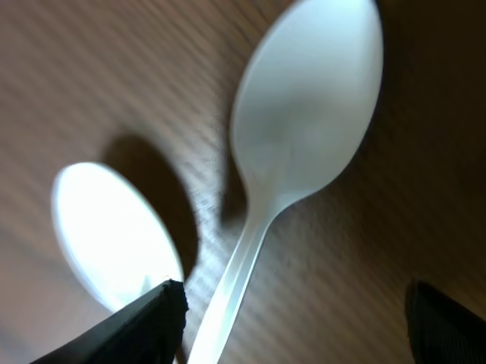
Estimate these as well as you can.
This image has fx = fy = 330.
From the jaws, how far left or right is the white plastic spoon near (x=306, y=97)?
Right by 0.5 cm
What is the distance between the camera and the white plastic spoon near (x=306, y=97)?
9.3 cm
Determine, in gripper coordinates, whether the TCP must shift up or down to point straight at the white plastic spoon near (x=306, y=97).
Up
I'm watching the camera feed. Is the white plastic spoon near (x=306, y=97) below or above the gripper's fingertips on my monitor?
Above
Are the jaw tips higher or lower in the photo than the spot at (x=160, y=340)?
Higher
